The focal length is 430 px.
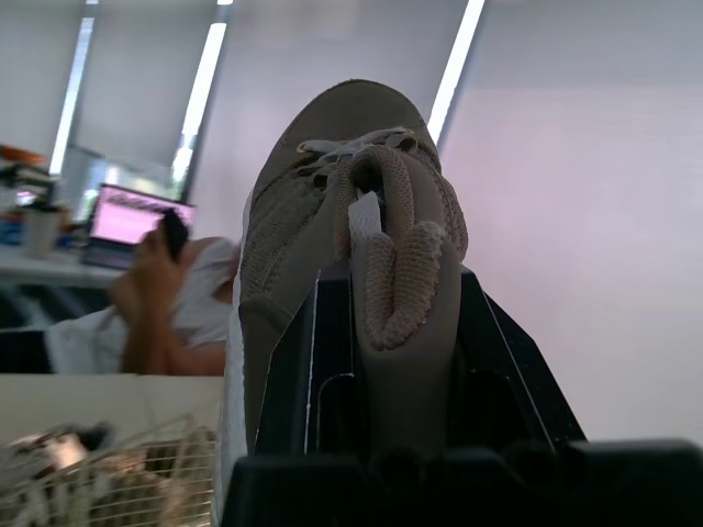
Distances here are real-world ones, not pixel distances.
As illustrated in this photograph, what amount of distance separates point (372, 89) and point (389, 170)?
0.102 meters

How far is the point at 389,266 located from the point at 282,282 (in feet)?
0.141

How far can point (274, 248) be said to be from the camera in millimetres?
123

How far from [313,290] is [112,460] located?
0.443 meters

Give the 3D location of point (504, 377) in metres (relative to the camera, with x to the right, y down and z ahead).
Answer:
(0.022, 0.016, 0.061)

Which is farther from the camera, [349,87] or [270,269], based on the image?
[349,87]

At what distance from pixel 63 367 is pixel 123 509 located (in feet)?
2.596

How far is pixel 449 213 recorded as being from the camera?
94 mm

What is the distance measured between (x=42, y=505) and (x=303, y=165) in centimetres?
39.1

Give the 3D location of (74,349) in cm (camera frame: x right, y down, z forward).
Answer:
(-66.5, 21.1, 102.5)

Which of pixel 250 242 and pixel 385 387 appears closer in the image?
pixel 385 387

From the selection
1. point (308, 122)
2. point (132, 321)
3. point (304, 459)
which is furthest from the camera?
point (132, 321)

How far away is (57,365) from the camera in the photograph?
1005 mm

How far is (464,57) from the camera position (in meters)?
1.281

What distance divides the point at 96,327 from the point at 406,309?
1.178 metres

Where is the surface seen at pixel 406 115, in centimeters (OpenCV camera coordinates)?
(2.3, -5.8, 16.6)

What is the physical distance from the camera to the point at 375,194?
0.092 m

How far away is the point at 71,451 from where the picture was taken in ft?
1.473

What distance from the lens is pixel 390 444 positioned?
0.067m

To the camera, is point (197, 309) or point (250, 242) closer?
point (250, 242)

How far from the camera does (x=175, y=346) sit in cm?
93.6

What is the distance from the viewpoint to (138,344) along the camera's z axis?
2.976 feet

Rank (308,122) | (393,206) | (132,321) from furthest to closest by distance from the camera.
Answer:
(132,321)
(308,122)
(393,206)
